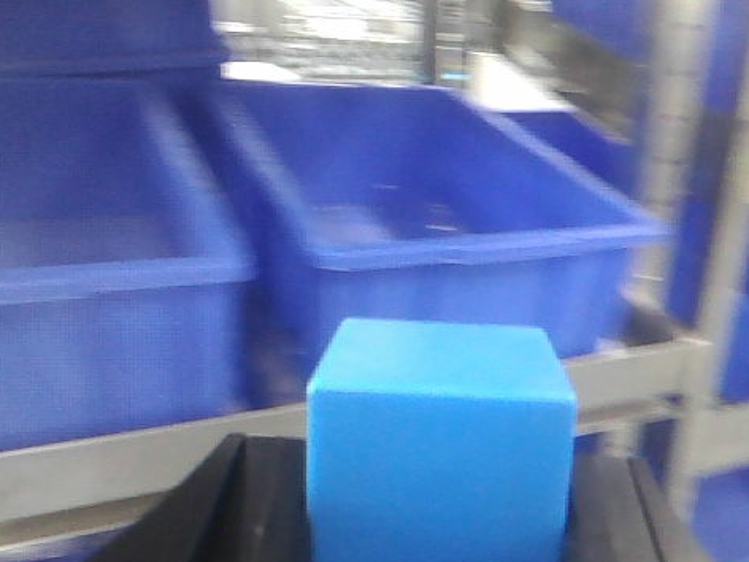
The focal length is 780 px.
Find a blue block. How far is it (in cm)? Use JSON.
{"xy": [441, 424], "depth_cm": 9.8}
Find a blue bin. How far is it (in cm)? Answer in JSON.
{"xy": [96, 223], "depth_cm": 89.0}
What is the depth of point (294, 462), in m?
0.11
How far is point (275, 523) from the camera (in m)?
0.10
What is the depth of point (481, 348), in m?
0.11
